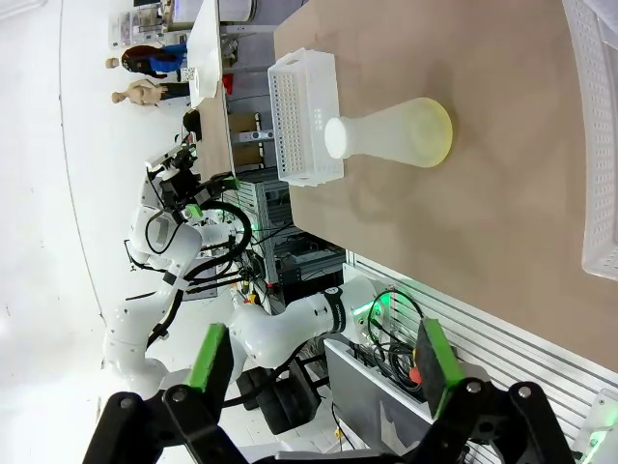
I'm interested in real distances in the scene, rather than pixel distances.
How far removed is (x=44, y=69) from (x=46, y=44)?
343 mm

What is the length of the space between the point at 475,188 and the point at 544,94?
0.165 metres

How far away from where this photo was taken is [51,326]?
3.591 m

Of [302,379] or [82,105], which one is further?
[82,105]

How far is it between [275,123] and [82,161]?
3871 mm

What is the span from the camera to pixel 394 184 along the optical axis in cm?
59.9

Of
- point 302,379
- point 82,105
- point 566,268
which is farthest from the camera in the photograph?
point 82,105

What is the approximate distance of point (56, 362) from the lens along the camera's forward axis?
3428mm

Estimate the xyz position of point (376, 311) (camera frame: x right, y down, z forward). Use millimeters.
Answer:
(177, 204, 929)

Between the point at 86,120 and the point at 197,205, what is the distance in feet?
13.424

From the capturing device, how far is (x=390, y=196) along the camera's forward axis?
61.7 centimetres

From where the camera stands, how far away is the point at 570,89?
0.281 meters

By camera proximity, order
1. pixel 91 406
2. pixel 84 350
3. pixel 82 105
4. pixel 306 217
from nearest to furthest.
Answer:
pixel 306 217, pixel 91 406, pixel 82 105, pixel 84 350

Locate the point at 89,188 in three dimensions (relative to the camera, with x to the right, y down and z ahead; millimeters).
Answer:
(-2683, -585, 3661)

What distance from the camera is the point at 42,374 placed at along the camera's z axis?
3.180 m

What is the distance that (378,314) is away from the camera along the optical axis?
930mm

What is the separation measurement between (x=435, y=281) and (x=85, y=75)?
4591 millimetres

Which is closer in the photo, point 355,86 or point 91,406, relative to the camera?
point 355,86

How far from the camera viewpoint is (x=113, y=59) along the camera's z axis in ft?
11.421

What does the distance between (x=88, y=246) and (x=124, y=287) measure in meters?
0.691

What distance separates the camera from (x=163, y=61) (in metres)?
3.369

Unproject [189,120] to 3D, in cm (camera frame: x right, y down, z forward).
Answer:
(-82.1, -78.7, 221.1)

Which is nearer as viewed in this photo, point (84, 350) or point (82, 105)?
point (82, 105)
